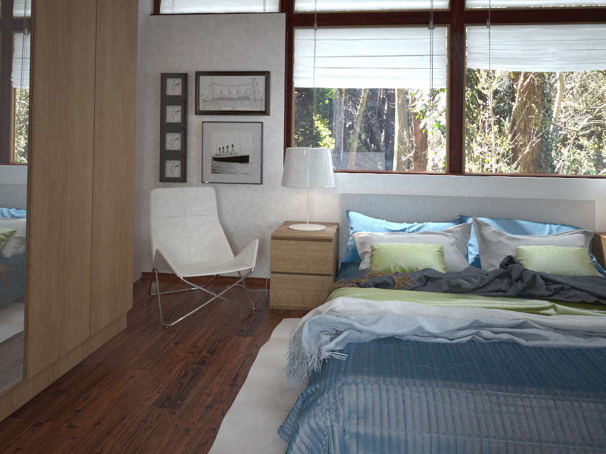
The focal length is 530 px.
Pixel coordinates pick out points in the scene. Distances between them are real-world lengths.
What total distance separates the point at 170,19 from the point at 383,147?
205 cm

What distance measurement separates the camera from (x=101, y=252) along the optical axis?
261 centimetres

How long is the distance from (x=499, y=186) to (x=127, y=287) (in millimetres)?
2742

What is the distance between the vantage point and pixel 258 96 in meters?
4.13

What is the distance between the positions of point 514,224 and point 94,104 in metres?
2.95

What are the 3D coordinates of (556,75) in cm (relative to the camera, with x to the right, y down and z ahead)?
(198, -117, 396)

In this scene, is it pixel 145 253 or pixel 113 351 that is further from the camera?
pixel 145 253

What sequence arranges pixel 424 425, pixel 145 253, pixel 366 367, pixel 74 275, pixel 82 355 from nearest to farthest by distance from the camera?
pixel 424 425 → pixel 366 367 → pixel 74 275 → pixel 82 355 → pixel 145 253

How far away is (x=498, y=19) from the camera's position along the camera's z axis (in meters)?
3.94

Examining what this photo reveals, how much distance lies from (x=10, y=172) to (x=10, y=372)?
0.74 m

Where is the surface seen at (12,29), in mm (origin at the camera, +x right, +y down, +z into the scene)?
(-1063, -714, 1831)

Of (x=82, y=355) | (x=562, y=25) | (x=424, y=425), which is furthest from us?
(x=562, y=25)

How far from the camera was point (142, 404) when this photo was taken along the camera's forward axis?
2.47 metres

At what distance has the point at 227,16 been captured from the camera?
4.08 m

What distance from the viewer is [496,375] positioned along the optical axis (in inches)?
81.8

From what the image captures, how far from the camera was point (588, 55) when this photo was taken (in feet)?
12.7

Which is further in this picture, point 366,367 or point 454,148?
point 454,148

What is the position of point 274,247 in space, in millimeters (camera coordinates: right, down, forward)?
(-194, 136, 3678)

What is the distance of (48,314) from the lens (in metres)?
2.24

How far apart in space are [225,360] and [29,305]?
111 cm

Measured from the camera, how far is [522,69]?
13.0ft

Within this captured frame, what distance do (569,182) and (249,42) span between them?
8.85 ft

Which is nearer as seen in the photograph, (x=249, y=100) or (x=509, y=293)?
(x=509, y=293)
